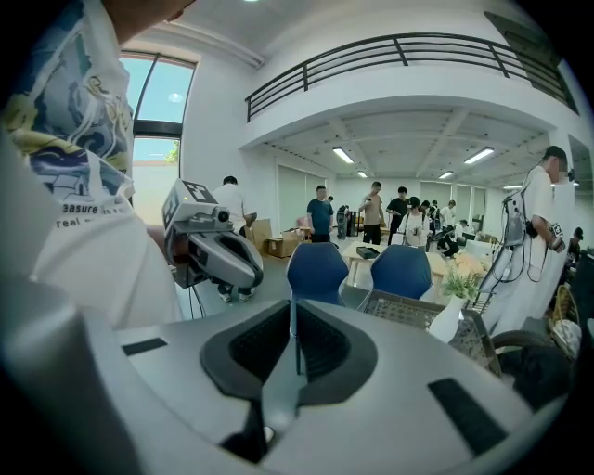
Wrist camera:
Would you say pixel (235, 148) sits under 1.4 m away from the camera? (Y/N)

N.

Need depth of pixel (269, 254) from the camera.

Around 3.47 m.

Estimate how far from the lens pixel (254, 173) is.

Around 3.18 m.

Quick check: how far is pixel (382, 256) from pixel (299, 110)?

Around 2.23 m.

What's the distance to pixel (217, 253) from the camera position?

Around 0.15 m.

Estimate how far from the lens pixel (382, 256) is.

Around 0.97 m.

